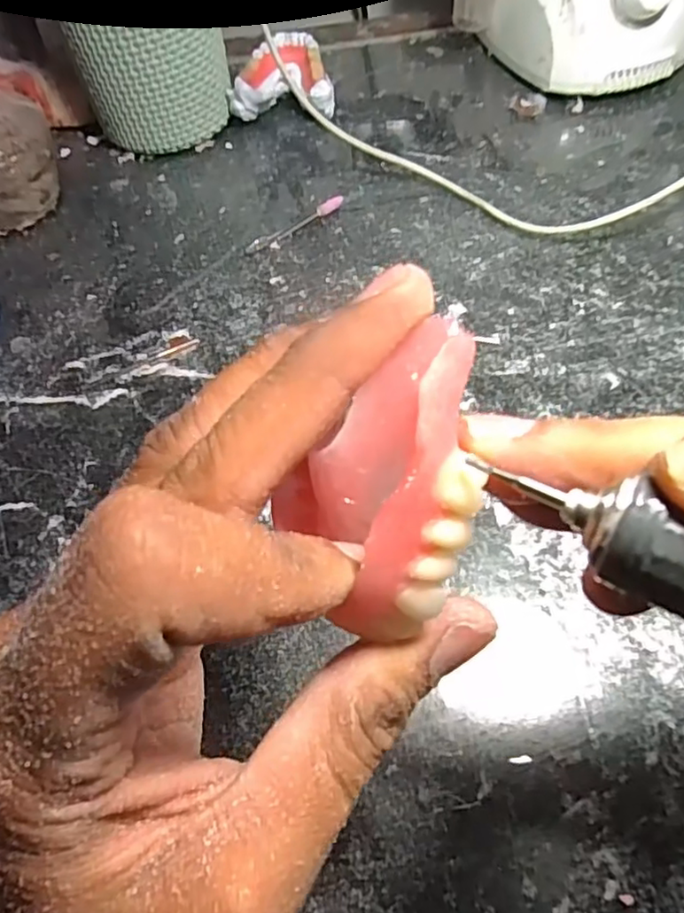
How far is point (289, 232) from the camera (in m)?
0.344
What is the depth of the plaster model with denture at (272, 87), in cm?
40.4
